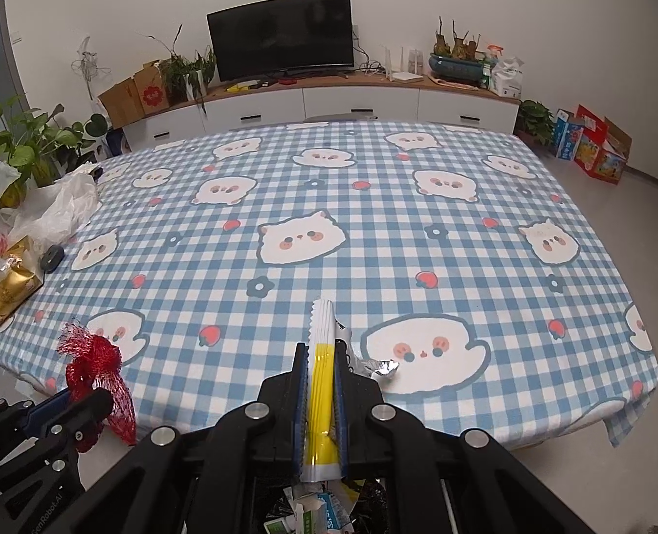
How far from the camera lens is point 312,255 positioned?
0.333m

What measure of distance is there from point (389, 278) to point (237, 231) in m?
0.197

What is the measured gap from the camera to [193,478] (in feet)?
0.186

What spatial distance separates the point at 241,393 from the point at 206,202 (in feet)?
0.987

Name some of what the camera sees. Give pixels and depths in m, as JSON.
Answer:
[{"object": "tablecloth", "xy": [364, 264], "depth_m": 0.320}, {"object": "yellow wrapper", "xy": [321, 401], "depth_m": 0.091}]

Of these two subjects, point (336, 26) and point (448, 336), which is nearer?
point (448, 336)

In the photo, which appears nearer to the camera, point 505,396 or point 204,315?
point 505,396

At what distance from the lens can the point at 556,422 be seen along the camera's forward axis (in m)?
0.184

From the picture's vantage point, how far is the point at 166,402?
0.224 m

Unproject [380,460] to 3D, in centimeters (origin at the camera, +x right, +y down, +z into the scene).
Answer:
(1.2, 4.5, 5.9)

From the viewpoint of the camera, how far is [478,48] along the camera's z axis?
1.156m

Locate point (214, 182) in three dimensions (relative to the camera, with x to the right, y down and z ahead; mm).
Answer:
(-187, -141, 459)

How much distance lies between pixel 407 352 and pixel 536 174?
450 millimetres

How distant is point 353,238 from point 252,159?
275mm

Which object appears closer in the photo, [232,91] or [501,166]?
[501,166]

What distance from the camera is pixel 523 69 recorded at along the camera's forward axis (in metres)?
1.209

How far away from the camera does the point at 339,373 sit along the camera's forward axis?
3.70 inches

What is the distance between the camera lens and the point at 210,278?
1.048 ft
